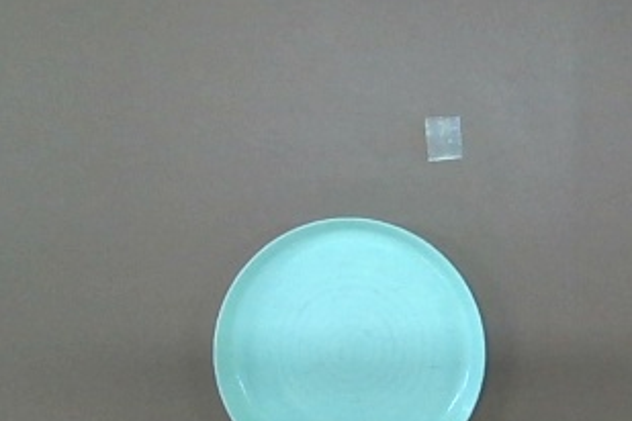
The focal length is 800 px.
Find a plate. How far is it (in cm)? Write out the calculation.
Position in the image: (350, 332)
Edges: (213, 353), (483, 353)
Span in the image = 483 - 213 = 270 px
Real span: about 18.5 cm
Distance = focal length * real span / span in the image = 800 * 18.5 / 270 = 54.8 cm
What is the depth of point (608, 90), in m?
0.545
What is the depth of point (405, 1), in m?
0.546
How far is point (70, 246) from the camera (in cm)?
55.4
